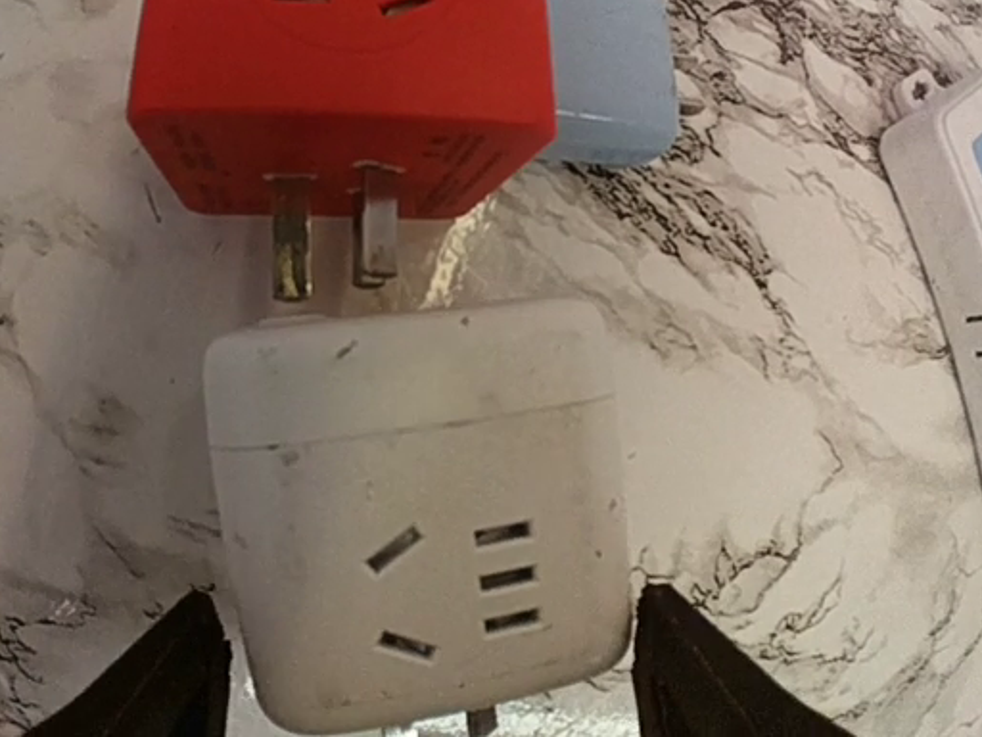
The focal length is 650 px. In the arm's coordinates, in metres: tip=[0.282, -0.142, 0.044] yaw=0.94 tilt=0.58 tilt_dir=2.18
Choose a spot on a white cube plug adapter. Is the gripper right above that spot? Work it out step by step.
White cube plug adapter: pixel (419, 467)
Spot straight below the gripper: (430, 626)
Error right in the picture ≈ -0.005 m
Error up in the picture ≈ 0.029 m
Picture right, in the arm's axes = (cos(yaw), sin(yaw)) = (cos(0.94), sin(0.94)) = (0.590, 0.808)
Picture up, in the arm's axes = (-sin(yaw), cos(yaw)) = (-0.808, 0.590)
Move = error right × picture right + error up × picture up = -0.005 × (0.590, 0.808) + 0.029 × (-0.808, 0.590) = (-0.026, 0.013) m
New position = tip + move = (0.282, -0.142) + (-0.026, 0.013) = (0.256, -0.129) m
Length of the move = √((-0.026)² + 0.013²) = 0.029 m
Lined up (within 0.02 m)? 0.029 ≥ 0.02, so no
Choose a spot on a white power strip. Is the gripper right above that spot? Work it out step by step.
White power strip: pixel (952, 156)
Spot straight below the gripper: (430, 626)
Error right in the picture ≈ 0.162 m
Error up in the picture ≈ 0.096 m
Picture right, in the arm's axes = (cos(yaw), sin(yaw)) = (cos(0.94), sin(0.94)) = (0.590, 0.808)
Picture up, in the arm's axes = (-sin(yaw), cos(yaw)) = (-0.808, 0.590)
Move = error right × picture right + error up × picture up = 0.162 × (0.590, 0.808) + 0.096 × (-0.808, 0.590) = (0.018, 0.188) m
New position = tip + move = (0.282, -0.142) + (0.018, 0.188) = (0.300, 0.046) m
Length of the move = √(0.018² + 0.188²) = 0.189 m
Lined up (within 0.02 m)? 0.189 ≥ 0.02, so no
